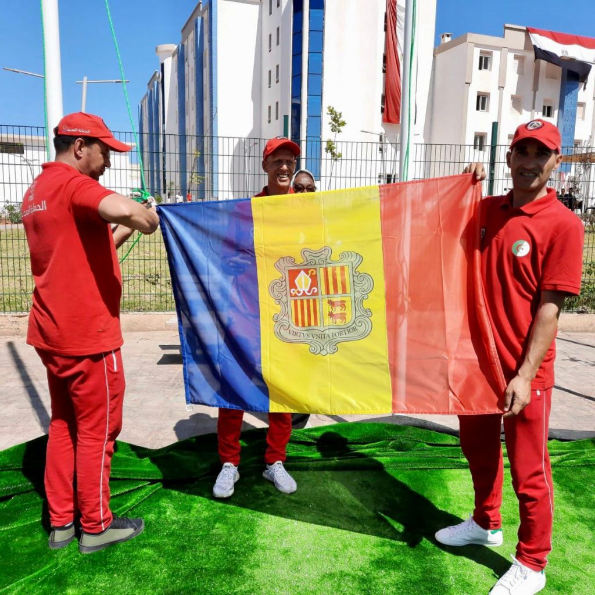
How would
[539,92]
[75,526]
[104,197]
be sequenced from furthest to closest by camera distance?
[539,92] → [75,526] → [104,197]

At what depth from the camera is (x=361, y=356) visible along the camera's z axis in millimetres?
2904

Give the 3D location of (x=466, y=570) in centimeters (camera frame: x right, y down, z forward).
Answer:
(84, 136, 265)

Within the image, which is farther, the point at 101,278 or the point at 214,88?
the point at 214,88

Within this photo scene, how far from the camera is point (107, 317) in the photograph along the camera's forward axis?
2.64 metres

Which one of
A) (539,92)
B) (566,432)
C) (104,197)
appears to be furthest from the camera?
(539,92)

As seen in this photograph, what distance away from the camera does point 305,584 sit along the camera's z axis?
2523 mm

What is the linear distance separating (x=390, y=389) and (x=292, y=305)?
0.71 meters

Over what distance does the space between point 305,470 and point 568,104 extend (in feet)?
150

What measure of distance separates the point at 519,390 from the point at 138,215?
1834mm

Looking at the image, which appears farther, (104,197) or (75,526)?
(75,526)

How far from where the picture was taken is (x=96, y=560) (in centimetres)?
264

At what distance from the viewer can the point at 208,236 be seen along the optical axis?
3.11 meters

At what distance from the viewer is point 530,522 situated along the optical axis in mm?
2381

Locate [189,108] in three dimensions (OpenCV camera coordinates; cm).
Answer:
(-1071, -1873, 5275)

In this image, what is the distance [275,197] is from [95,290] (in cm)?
110

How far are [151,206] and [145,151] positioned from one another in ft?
14.3

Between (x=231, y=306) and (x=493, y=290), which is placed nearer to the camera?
(x=493, y=290)

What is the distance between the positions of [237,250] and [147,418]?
217cm

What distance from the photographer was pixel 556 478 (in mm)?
3537

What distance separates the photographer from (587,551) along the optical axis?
281 centimetres

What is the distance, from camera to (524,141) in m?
2.30

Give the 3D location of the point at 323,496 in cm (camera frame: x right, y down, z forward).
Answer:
(17, 125, 334)
